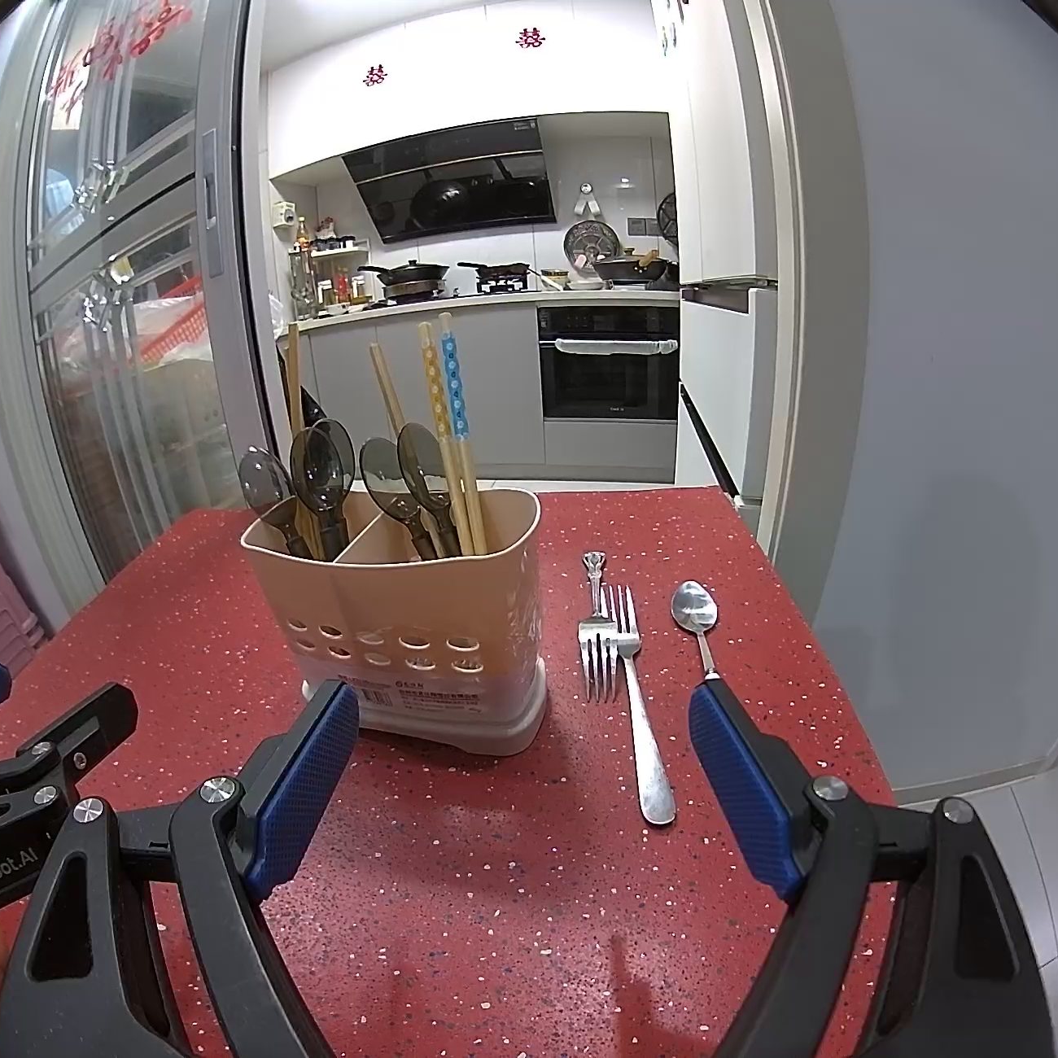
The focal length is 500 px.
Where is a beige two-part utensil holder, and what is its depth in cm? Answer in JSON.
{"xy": [437, 644], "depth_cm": 23.5}
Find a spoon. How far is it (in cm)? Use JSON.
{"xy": [690, 604], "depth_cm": 36.0}
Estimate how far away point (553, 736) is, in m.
0.280
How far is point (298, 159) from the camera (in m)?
1.598
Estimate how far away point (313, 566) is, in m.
0.220
